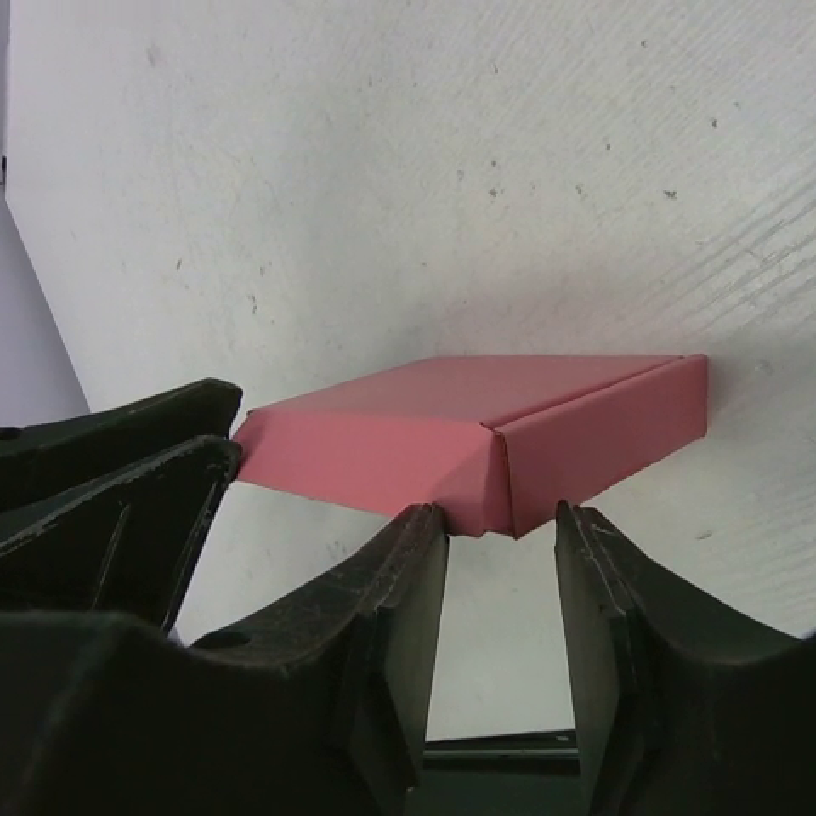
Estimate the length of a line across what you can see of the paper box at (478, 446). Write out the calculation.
Physical size ≈ 13.1 cm
Edges: (243, 446), (682, 446)
Size in pixels = 682 - 243 = 439 px
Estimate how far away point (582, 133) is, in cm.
19.9
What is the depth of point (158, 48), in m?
0.398
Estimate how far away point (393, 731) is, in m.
0.086
